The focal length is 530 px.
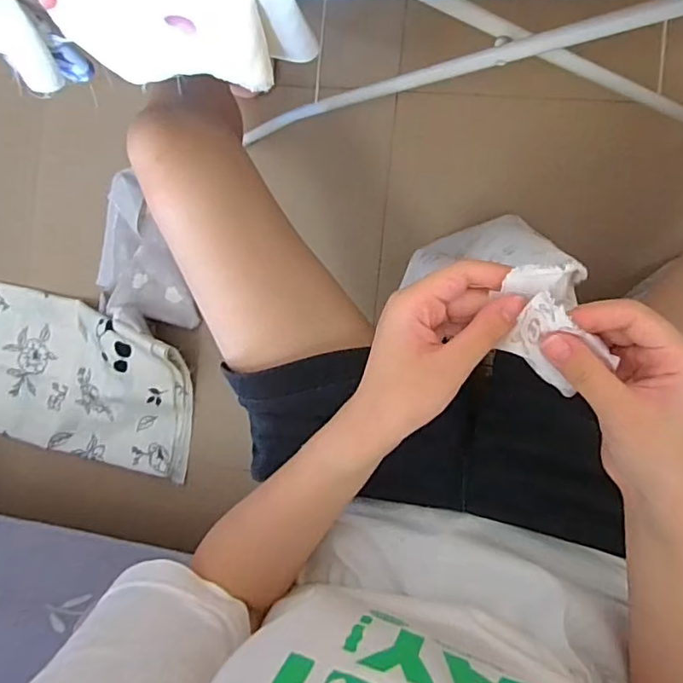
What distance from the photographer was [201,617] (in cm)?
35.4

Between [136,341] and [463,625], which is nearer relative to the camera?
[463,625]

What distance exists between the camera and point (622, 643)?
36.2 cm

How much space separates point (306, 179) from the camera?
777 mm

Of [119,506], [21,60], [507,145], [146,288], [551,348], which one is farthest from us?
[119,506]

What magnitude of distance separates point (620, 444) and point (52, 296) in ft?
2.949

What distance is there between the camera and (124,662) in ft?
1.022

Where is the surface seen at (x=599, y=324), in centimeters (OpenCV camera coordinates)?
(12.9, -1.0, 25.4)

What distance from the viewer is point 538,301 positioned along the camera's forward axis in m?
0.260

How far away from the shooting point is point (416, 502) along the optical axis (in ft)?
1.330

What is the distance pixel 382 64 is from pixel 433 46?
3.13 inches

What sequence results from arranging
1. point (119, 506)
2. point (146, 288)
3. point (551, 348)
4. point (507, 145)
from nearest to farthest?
point (551, 348) → point (507, 145) → point (146, 288) → point (119, 506)

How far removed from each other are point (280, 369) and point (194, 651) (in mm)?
193

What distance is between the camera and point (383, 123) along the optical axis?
0.751 m

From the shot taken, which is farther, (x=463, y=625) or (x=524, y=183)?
(x=524, y=183)

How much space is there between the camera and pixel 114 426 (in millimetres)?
898

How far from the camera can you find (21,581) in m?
0.647

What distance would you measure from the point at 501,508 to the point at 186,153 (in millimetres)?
379

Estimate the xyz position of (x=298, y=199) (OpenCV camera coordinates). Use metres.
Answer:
(-0.062, -0.218, 0.781)

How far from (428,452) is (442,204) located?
18.99 inches

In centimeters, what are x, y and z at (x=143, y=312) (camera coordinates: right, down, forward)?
(-30.1, -5.2, 84.4)

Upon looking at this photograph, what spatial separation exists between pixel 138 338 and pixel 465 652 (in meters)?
0.637
